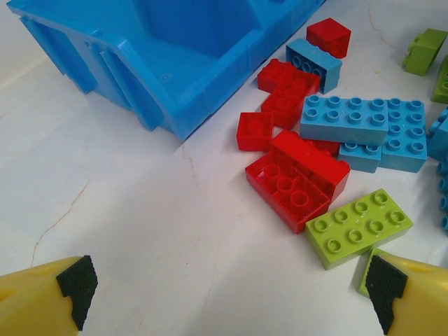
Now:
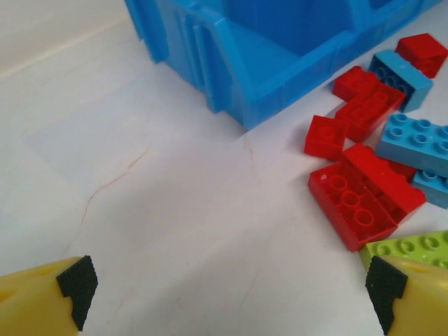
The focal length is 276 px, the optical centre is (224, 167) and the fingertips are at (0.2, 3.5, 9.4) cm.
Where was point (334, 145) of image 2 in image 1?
[264, 136]
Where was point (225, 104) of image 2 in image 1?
[158, 120]
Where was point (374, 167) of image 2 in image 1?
[300, 150]
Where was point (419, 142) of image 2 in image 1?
[333, 118]
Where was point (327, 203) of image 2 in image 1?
[266, 193]
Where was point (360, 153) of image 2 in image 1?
[285, 139]
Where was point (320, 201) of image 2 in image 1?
[260, 192]
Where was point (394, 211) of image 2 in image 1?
[326, 187]
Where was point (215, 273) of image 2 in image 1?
[173, 287]
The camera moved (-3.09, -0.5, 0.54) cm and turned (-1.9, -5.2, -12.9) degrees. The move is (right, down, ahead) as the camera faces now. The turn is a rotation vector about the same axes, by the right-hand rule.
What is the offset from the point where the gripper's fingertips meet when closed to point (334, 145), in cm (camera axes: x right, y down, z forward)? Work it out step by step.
Match in image 1: (264, 136)
Lens distortion: small
Corrected for the turn = (264, 136) rotated by (1.9, 5.2, 12.9) degrees = (297, 139)
Parallax in x = 297 − 334 = -37 px
Pixels from centre = 297 − 224 = 73 px
Depth = (focal length × move right − pixels from centre × move ahead) ÷ parallax = (276 × (-3.09) − 73 × 0.54) ÷ (-37) = (-852.84 − 39.42) ÷ (-37) = -892.26 ÷ (-37) = 24.1 cm
Right of the camera = (x − centre x) × depth ÷ focal length = (334 − 224) × 24.1 ÷ 276 = 9.6 cm
Down from the camera = (y − centre y) × depth ÷ focal length = (145 − 167) × 24.1 ÷ 276 = -1.9 cm
From the fingertips = (right, down, depth) − fingertips = (9.6, -1.9, 24.1) − (0.2, 3.5, 9.4) = (9.4, -5.4, 14.7) cm
Between the fingers? no
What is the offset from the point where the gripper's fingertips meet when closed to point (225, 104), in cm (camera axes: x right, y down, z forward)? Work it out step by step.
Match in image 1: (158, 120)
Lens distortion: small
Corrected for the turn = (158, 120) rotated by (1.9, 5.2, 12.9) degrees = (196, 101)
Parallax in x = 196 − 225 = -29 px
Pixels from centre = 196 − 224 = -28 px
Depth = (focal length × move right − pixels from centre × move ahead) ÷ parallax = (276 × (-3.09) − (-28) × 0.54) ÷ (-29) = (-852.84 − (-15.12)) ÷ (-29) = -837.72 ÷ (-29) = 28.9 cm
Right of the camera = (x − centre x) × depth ÷ focal length = (225 − 224) × 28.9 ÷ 276 = 0.1 cm
Down from the camera = (y − centre y) × depth ÷ focal length = (104 − 167) × 28.9 ÷ 276 = -6.6 cm
From the fingertips = (right, down, depth) − fingertips = (0.1, -6.6, 28.9) − (0.2, 3.5, 9.4) = (-0.1, -10.1, 19.5) cm
Between the fingers? no
